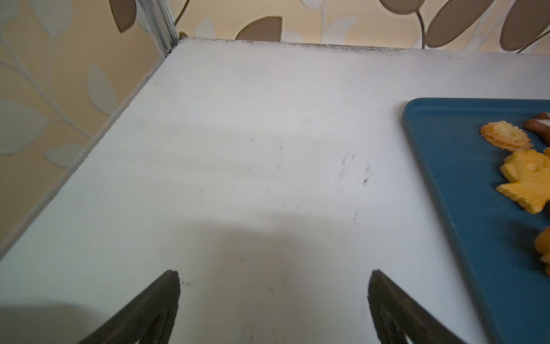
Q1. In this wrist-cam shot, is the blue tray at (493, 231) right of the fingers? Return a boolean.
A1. True

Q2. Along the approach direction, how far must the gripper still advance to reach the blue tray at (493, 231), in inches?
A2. That'd be 2.3 in.

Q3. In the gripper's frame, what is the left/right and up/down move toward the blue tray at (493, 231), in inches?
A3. Shift 7.2 in to the right and 1.0 in down.

